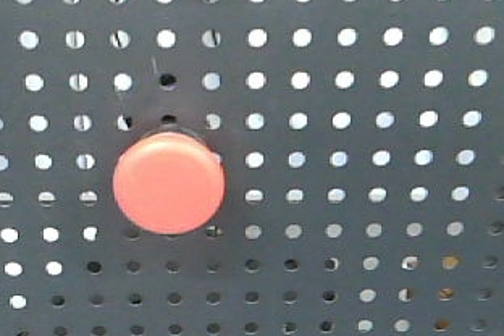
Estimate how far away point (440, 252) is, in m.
0.316
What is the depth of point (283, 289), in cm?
32.2
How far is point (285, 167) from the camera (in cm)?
29.8
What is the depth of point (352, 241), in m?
0.311
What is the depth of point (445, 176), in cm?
30.0
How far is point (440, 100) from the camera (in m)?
0.286
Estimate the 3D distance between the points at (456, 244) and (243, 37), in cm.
12.1
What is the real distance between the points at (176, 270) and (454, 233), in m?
0.111
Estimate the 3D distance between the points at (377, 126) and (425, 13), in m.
0.044
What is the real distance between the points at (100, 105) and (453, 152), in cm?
13.1
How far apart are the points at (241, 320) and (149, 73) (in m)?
0.113
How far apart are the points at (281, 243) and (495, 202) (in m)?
0.084
